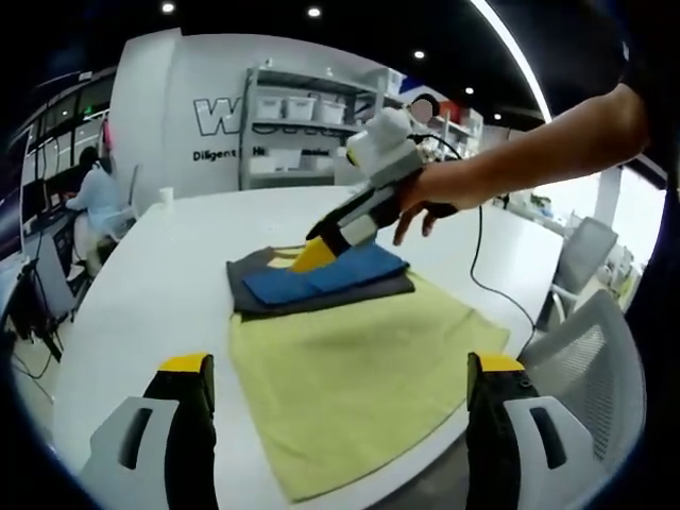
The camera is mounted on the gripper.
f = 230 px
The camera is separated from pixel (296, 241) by 52.6 centimeters.
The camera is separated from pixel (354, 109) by 281.9 centimeters.
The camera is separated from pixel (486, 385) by 6.7 centimeters.
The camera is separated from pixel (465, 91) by 332.3 centimeters.
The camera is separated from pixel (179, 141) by 176.6 centimeters.
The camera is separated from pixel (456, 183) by 20.3 centimeters.
